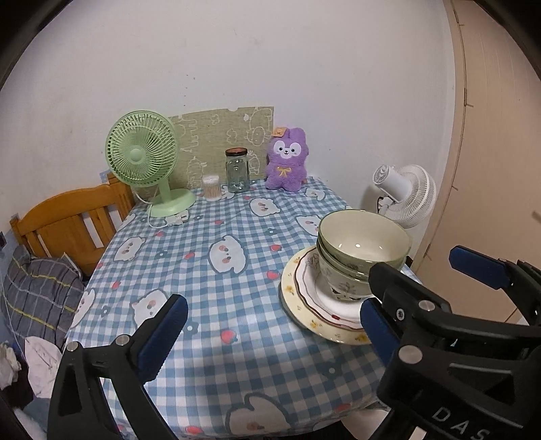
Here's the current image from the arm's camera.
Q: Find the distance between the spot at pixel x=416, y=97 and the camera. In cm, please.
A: ~65.7 cm
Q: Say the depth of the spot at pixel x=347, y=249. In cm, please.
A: ~28.4 cm
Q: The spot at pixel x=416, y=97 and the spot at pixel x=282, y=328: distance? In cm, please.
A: ~112.4 cm
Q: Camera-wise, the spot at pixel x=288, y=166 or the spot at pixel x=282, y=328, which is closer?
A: The spot at pixel x=282, y=328
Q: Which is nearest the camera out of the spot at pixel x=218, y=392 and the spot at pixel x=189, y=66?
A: The spot at pixel x=218, y=392
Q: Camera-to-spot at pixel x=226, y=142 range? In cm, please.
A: ~65.8 cm
